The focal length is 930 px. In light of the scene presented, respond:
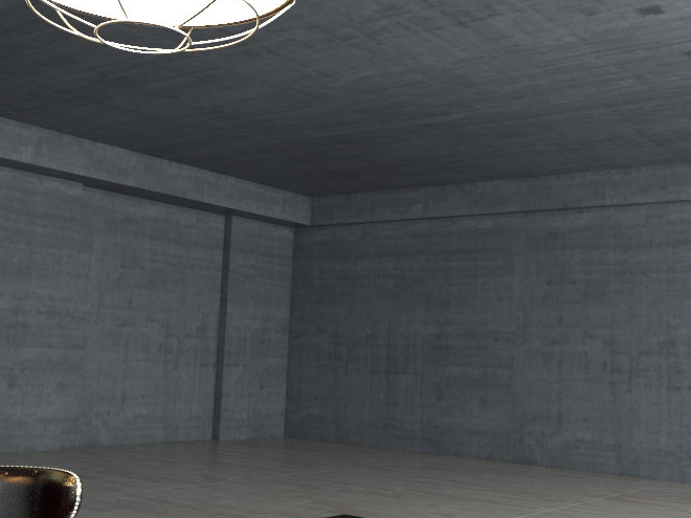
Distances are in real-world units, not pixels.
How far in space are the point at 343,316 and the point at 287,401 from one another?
196 cm

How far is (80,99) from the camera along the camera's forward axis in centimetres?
1088

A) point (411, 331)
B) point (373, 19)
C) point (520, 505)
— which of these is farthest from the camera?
point (411, 331)

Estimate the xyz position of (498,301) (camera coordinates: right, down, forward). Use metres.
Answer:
(2.39, 0.67, 14.53)

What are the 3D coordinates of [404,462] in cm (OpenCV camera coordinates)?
(86, 295, 1356)

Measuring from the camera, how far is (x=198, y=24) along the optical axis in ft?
6.90

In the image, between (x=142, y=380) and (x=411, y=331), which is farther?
(x=411, y=331)

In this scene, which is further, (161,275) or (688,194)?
(161,275)

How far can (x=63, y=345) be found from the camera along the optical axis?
13.1 metres

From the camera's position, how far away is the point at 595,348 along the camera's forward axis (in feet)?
44.3

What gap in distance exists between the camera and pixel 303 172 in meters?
14.6

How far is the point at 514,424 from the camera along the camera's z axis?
1414 cm

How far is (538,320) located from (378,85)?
5.70 m

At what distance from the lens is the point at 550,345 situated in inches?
548

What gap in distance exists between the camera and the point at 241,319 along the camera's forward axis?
16.1m

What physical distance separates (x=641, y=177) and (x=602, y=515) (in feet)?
18.2

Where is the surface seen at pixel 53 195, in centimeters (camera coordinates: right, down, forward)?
(-413, -91, 1308)

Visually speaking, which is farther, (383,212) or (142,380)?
(383,212)

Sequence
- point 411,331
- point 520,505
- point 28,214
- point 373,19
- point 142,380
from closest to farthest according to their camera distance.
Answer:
point 373,19
point 520,505
point 28,214
point 142,380
point 411,331

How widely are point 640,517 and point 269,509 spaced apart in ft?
12.2

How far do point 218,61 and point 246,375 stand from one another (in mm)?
7990

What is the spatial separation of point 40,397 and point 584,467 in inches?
305

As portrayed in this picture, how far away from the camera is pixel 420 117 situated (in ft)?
36.3
